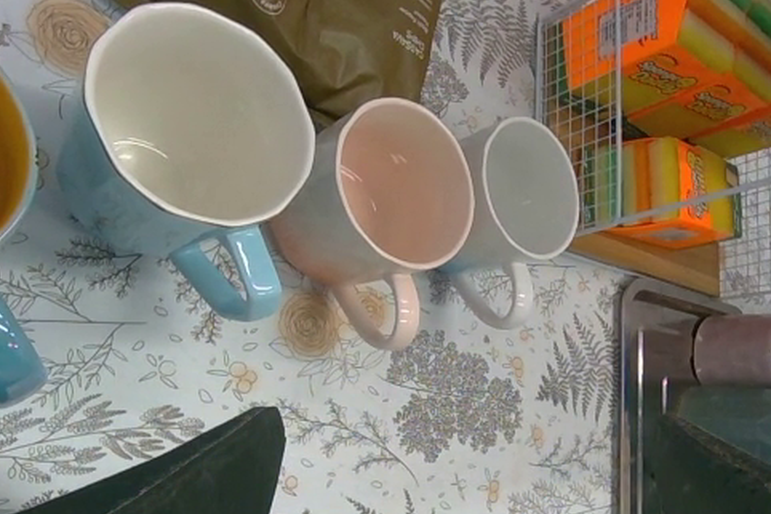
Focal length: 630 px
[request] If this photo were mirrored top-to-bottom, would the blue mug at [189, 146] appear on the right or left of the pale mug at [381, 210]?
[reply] left
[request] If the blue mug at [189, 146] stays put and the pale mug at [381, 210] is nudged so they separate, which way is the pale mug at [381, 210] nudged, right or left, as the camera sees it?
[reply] right
